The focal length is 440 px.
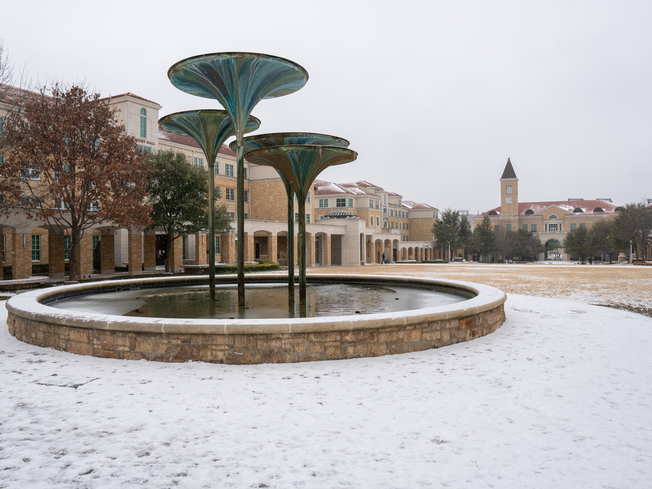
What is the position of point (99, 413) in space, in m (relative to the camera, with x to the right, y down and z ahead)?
(-2.40, 1.79, 4.69)

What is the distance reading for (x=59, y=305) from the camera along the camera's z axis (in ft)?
36.8

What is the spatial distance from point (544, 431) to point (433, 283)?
34.7 feet

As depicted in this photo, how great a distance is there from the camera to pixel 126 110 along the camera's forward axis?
111 ft

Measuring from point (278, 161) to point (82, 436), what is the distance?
7.63m

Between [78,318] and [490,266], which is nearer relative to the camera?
[78,318]

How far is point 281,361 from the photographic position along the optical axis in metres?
6.47

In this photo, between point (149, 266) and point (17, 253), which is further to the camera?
point (149, 266)

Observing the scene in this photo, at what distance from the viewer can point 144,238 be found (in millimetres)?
32366

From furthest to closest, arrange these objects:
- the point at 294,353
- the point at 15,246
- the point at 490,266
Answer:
the point at 490,266
the point at 15,246
the point at 294,353

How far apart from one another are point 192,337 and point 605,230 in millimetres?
75107

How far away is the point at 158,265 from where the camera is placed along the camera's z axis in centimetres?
3989

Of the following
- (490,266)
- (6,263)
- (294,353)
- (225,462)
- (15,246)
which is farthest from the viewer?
(490,266)

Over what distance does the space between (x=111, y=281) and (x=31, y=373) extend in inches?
341

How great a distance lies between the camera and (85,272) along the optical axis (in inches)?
1053

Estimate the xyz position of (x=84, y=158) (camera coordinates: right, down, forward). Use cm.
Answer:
(-1095, -392, 2006)

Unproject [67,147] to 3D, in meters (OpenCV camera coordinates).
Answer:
(-11.51, -4.31, 19.72)

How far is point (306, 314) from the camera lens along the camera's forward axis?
366 inches

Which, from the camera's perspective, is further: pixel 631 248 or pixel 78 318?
pixel 631 248

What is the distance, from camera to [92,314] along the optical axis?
7.25 m

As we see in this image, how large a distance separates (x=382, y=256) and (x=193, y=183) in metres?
36.1

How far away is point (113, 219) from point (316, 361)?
1708cm

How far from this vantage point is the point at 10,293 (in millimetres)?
17607
